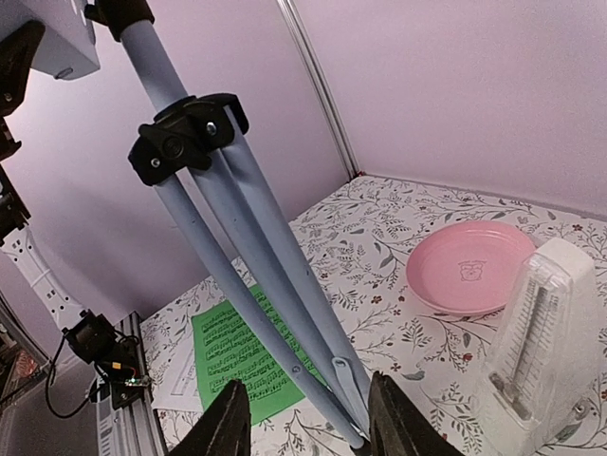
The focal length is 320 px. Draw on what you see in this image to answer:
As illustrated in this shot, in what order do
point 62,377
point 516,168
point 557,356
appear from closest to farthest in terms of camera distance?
point 557,356, point 516,168, point 62,377

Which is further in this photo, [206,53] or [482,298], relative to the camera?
[206,53]

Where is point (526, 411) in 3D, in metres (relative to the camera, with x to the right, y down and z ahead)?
(0.178, 0.148, 0.187)

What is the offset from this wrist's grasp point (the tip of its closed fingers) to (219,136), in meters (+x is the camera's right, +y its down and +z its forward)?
(-0.040, -0.093, 0.046)

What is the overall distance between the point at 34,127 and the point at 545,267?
0.855m

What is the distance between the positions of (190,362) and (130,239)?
35.5 centimetres

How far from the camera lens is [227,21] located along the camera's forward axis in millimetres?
686

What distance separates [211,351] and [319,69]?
74.3 cm

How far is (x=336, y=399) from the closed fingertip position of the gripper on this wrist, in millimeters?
139

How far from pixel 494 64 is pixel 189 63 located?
0.652m

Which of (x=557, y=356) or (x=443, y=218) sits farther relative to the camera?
(x=443, y=218)

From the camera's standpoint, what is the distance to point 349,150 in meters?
0.926

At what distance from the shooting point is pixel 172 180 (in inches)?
5.90

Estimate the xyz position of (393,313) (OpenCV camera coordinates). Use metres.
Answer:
(0.124, 0.123, 0.433)

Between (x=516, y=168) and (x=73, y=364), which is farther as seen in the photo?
(x=73, y=364)

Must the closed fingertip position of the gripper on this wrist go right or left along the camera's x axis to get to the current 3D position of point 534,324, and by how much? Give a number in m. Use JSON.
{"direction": "right", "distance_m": 0.152}

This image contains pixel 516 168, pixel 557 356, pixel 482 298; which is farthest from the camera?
pixel 516 168

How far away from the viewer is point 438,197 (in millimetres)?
644

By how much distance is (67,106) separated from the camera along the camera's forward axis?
0.548 metres

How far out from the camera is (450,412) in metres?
0.275

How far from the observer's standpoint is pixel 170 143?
13.2 centimetres

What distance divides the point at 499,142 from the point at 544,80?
0.160 m

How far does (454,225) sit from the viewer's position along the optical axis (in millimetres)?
497

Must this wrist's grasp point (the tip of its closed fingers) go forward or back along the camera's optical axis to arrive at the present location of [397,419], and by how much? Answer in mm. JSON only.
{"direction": "back", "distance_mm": 26}

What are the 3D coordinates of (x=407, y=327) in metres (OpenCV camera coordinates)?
(0.136, 0.134, 0.402)

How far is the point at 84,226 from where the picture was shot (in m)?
0.628

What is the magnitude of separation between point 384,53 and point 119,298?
847 mm
